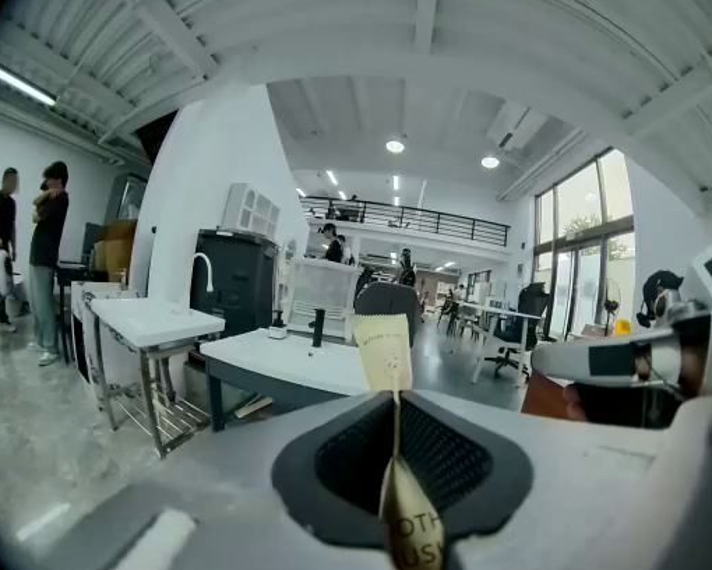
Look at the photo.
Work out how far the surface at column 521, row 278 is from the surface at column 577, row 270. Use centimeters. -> I'd say 143 cm.
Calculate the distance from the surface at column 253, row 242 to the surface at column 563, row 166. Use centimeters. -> Approximately 571 cm.
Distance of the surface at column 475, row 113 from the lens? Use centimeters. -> Approximately 328 cm.
